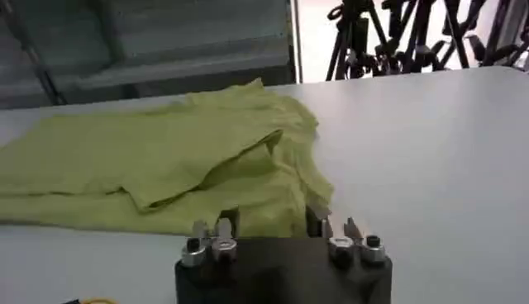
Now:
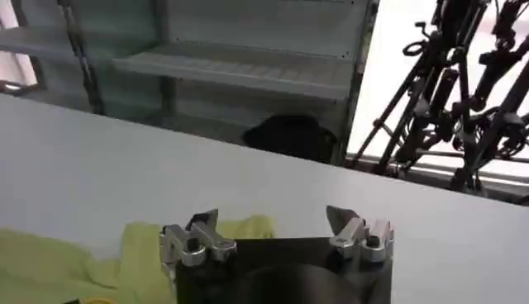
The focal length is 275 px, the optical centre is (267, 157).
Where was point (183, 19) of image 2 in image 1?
[134, 34]
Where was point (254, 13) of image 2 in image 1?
[195, 15]
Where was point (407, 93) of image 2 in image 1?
[341, 52]
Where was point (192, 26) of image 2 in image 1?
[143, 39]
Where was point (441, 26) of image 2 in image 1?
out of view
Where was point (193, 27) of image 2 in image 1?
[144, 40]
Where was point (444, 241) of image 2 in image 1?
[344, 99]
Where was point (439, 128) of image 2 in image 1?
[369, 68]
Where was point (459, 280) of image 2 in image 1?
[350, 110]
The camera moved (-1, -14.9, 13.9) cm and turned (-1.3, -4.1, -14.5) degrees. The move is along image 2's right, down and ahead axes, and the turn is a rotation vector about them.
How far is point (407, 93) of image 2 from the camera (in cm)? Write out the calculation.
Match in image 1: (341, 52)
Lens distortion: small
Without the rotation = (341, 52) rotated by (1.3, 4.1, 14.5) degrees = (389, 67)
Disparity in y = 67 − 93 = -26 px
Pixels from centre = 67 − 157 = -90 px
Depth = (focal length × move down − pixels from centre × move ahead) / disparity = (275 × (-14.9) − (-90) × 13.9) / (-26) = (-4097.5 − (-1251)) / (-26) = -2846.5 / (-26) = 109.5 cm
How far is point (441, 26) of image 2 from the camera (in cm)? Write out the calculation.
Match in image 1: out of view, so can't triangulate
Depth by eye ≈ 81.4 cm
